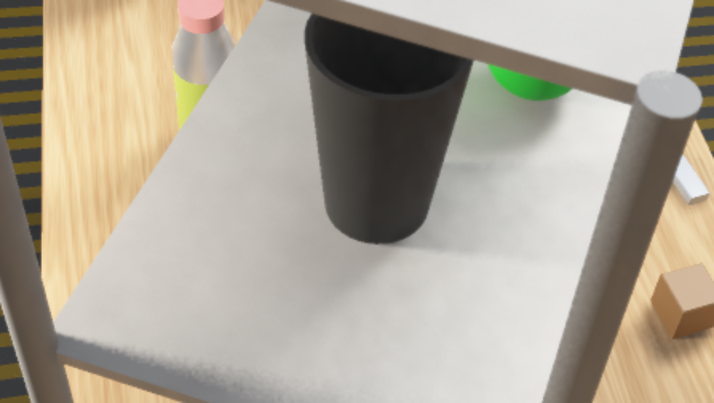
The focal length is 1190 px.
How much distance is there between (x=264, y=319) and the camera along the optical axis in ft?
1.717

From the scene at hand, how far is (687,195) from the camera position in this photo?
88.3 cm

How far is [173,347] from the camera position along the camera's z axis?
1.683 ft

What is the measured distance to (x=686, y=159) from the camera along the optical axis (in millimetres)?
904

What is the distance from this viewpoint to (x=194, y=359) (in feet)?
1.673

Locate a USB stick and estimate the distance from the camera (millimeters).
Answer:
(689, 183), 888 millimeters

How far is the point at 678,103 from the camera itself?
11.35 inches

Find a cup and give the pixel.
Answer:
(376, 130)

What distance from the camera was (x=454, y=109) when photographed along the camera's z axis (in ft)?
1.603

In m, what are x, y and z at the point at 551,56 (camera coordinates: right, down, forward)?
(0.049, -0.037, 0.297)

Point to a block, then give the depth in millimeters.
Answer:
[687,301], 789 millimeters

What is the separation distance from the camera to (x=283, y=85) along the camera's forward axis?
61.2 centimetres

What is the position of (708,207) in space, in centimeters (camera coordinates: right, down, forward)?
(26.8, 0.5, 88.6)
